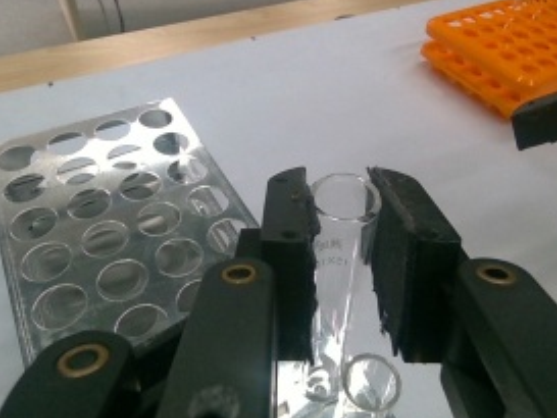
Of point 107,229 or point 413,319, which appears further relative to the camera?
point 107,229

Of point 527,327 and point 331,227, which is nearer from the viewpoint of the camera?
point 527,327

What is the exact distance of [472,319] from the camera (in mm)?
68

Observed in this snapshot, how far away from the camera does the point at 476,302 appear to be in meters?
0.07

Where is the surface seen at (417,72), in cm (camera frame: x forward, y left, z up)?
(43.2, -13.8, 13.6)

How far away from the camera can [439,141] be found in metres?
0.36

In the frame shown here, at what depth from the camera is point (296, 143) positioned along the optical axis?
0.35m

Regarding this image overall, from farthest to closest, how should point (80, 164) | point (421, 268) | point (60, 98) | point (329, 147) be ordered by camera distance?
point (60, 98) > point (329, 147) > point (80, 164) > point (421, 268)

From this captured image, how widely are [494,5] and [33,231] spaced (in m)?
0.46

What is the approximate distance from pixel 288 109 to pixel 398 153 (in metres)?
0.10

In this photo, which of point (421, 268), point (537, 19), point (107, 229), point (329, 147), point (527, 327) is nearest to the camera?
point (527, 327)

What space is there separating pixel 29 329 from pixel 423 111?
34.1 cm

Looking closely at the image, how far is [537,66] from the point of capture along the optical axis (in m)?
0.36

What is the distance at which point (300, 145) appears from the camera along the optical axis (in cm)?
34.9

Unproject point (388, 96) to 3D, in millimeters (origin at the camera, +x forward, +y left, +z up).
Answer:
(401, -101, 103)

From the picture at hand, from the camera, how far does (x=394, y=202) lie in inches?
3.64

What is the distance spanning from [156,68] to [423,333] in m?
0.39

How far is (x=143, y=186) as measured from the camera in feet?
0.69

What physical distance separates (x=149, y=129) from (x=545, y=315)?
0.709 ft

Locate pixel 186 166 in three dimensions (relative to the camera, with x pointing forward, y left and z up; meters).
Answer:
(0.222, 0.046, 0.022)

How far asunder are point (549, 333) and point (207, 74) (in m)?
0.39

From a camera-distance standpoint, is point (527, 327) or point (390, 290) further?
point (390, 290)

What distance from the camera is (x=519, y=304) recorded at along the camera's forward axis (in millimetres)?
65
